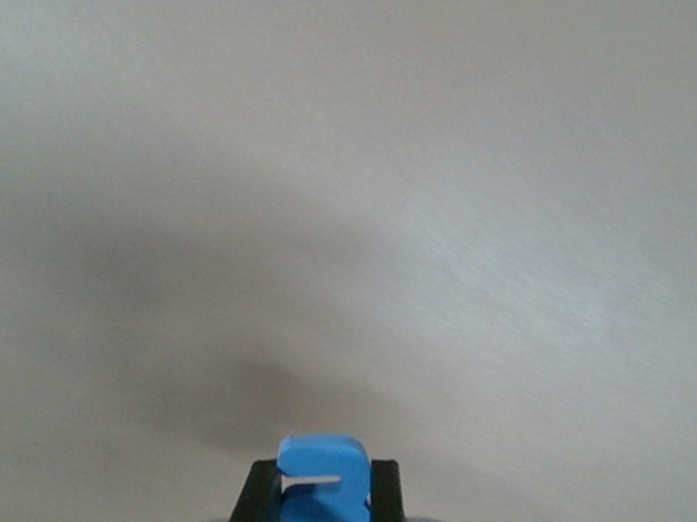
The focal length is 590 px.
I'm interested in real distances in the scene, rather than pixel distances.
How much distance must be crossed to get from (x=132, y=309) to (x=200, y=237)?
1.43 inches

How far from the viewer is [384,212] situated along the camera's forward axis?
8.53 inches

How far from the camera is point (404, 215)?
217mm

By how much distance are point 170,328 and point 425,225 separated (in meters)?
0.10

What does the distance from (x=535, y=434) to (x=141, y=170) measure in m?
0.17

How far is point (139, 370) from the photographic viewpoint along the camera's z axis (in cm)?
21.7

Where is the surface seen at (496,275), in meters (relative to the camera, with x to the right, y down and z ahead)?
(0.055, 0.005, 0.218)

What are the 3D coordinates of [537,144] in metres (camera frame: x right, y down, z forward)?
(0.070, -0.043, 0.216)

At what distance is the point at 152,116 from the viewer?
214 mm

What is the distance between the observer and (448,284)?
218 millimetres

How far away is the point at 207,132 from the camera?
0.21 m

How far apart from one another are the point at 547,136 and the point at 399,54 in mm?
62

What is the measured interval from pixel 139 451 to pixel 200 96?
131 mm

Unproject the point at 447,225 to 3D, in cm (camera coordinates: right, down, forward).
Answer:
(3.6, -1.3, 21.7)

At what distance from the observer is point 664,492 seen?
22.1 centimetres

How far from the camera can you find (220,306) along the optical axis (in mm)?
217

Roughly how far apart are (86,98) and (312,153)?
82mm

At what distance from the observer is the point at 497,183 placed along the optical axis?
8.53 inches
